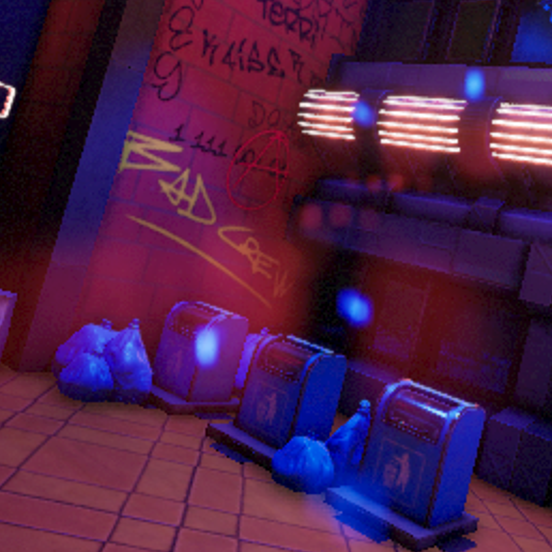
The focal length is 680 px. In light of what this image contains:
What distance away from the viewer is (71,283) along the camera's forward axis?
865 centimetres

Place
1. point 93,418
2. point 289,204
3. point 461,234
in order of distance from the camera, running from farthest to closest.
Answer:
point 289,204, point 461,234, point 93,418

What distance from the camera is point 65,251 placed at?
8.48 m

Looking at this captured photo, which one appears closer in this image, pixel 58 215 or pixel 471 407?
pixel 471 407

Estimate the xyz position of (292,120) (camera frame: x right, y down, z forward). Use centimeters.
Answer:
(29, -251, 1078)

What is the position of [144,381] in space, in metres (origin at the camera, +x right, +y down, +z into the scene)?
(-1.43, 1.15, 8.21)

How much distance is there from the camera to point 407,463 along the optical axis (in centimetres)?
638

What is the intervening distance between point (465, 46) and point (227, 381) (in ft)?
20.6

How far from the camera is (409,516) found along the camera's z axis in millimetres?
6300

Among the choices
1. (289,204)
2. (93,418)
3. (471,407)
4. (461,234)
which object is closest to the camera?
(471,407)

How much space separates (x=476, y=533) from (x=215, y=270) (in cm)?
533

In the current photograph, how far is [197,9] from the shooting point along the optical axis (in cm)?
908

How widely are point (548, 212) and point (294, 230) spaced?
164 inches

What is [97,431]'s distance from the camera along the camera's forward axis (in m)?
7.12

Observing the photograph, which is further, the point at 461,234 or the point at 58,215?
the point at 461,234

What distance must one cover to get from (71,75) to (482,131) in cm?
543

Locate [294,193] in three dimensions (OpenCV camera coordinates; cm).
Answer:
(35, -139, 1120)

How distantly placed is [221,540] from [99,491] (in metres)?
1.08

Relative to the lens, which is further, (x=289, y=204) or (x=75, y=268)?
(x=289, y=204)

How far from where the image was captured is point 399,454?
21.1 feet

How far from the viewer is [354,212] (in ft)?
34.5

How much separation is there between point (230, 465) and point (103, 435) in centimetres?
124

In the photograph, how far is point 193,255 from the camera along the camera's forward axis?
33.0 feet
